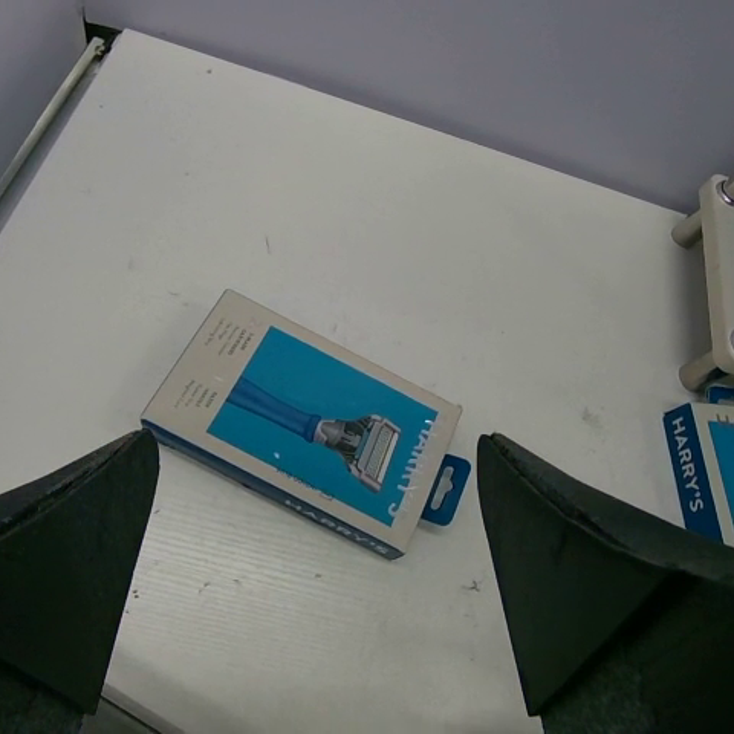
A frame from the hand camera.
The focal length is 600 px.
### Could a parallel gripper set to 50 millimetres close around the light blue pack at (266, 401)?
no

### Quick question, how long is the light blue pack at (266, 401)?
roughly 188 millimetres

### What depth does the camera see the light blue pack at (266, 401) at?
roughly 401 millimetres

